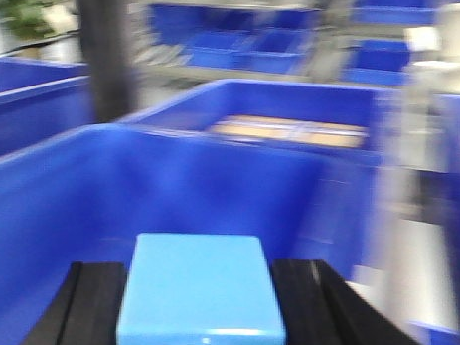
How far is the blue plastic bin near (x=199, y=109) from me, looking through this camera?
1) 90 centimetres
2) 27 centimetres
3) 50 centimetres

1

